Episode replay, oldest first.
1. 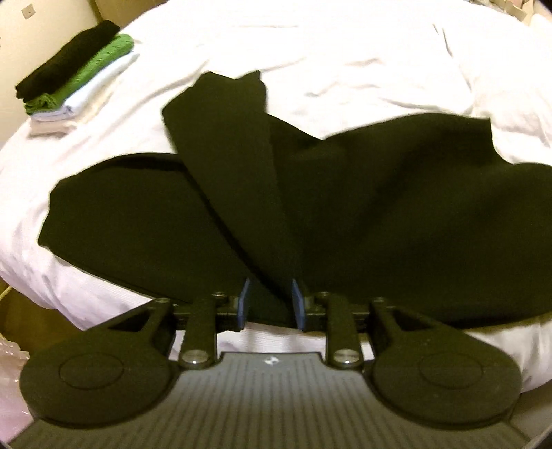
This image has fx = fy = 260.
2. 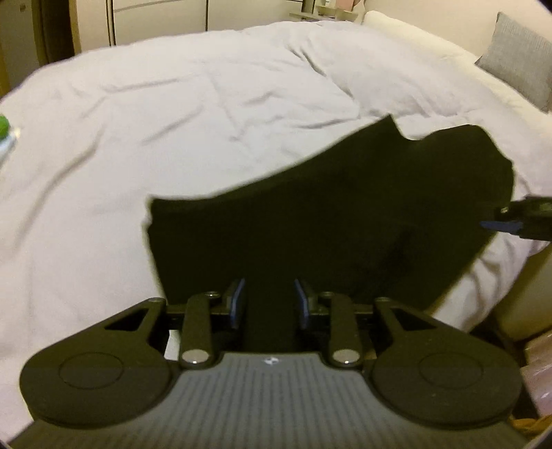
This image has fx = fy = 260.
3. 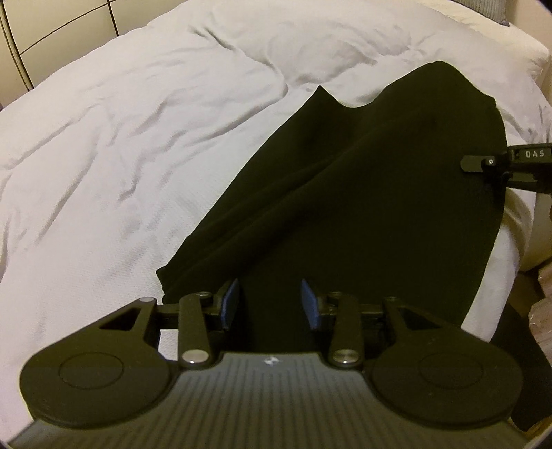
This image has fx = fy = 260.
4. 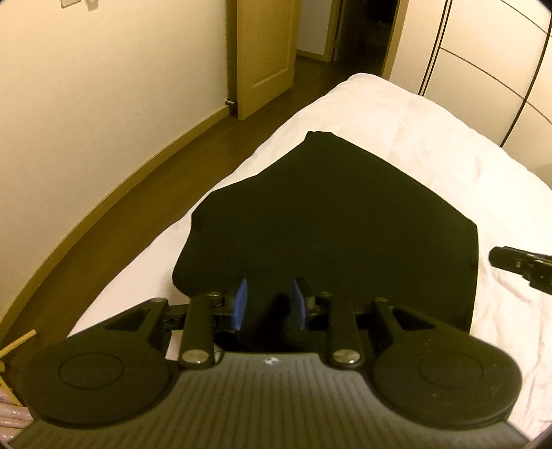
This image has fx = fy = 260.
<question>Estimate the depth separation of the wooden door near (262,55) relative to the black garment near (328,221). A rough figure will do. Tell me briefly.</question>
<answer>By about 127 cm.</answer>
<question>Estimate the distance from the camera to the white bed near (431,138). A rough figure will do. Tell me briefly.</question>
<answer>Roughly 67 cm from the viewpoint.</answer>
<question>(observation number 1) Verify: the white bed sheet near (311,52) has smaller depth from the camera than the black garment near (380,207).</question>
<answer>no</answer>
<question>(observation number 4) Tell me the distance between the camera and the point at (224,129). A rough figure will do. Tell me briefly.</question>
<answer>The camera is 159 cm from the point at (224,129).</answer>
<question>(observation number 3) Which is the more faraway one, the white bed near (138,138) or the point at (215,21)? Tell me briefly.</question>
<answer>The point at (215,21) is deeper.</answer>
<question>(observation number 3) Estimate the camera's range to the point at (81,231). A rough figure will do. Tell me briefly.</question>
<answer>About 23 cm.</answer>
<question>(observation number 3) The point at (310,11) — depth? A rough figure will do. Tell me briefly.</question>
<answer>The camera is 44 cm from the point at (310,11).</answer>
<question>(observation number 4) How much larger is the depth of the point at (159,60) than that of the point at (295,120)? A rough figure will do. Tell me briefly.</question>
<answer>32 cm, approximately.</answer>
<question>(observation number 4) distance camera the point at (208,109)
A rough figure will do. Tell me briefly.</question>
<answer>I'd estimate 148 cm.</answer>
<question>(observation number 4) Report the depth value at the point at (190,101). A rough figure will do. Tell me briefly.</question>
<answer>About 131 cm from the camera.</answer>
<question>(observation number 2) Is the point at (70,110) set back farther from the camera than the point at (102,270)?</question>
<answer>yes</answer>
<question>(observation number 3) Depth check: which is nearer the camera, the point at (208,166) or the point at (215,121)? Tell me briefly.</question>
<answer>The point at (208,166) is closer.</answer>
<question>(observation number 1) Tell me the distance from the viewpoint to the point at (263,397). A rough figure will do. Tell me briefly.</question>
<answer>About 5 cm from the camera.</answer>
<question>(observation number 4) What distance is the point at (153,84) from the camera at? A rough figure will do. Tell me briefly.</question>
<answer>About 102 cm.</answer>
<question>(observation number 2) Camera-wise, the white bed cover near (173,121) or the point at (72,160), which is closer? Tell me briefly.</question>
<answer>The point at (72,160) sits closer.</answer>
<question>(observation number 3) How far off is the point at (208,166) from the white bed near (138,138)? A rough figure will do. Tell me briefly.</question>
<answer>It's about 14 cm.</answer>
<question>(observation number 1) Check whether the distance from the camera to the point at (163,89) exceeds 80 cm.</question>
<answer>no</answer>
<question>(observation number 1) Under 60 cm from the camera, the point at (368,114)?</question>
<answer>yes</answer>
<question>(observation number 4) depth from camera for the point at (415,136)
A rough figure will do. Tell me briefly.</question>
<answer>Somewhere near 66 cm.</answer>
